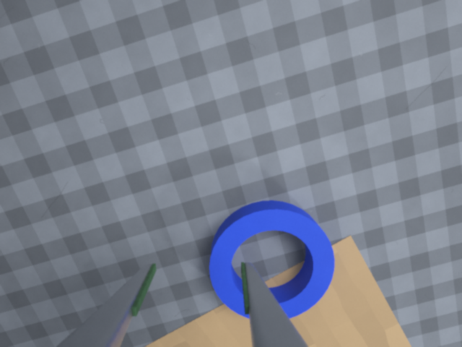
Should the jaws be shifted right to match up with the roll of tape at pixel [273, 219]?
yes
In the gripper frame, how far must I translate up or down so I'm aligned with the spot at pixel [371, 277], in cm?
down: 7.3 centimetres
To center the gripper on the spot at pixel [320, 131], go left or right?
right
